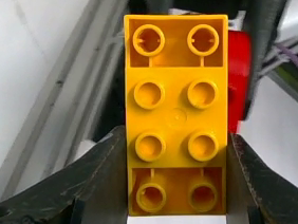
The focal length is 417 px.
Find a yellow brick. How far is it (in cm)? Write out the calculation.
Pixel: (177, 103)
Edge pixels: (176, 16), (178, 215)
Size in the image = √((178 - 176)² + (215 - 16)²) = 199 px
True size ≈ 6.5 cm
Distance = focal length × true size / size in the image = 417 × 6.5 / 199 = 13.6 cm
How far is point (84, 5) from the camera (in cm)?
61.3
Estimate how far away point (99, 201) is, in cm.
9.9
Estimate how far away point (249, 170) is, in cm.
10.3
